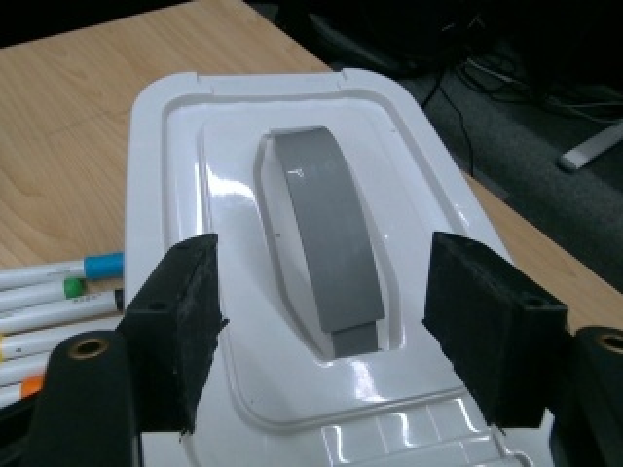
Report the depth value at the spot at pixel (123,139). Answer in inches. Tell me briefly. It's roughly 15.2 inches from the lens.
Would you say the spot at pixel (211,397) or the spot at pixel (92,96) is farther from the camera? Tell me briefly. The spot at pixel (92,96) is more distant.
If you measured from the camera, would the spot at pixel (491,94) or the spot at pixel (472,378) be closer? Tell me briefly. The spot at pixel (472,378), I think.
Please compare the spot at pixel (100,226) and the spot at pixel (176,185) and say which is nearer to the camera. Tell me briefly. Should be the spot at pixel (176,185).
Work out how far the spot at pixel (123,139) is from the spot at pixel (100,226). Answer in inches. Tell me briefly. That's roughly 4.0 inches.
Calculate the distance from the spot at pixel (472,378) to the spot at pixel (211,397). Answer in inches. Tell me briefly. I get 4.4 inches.
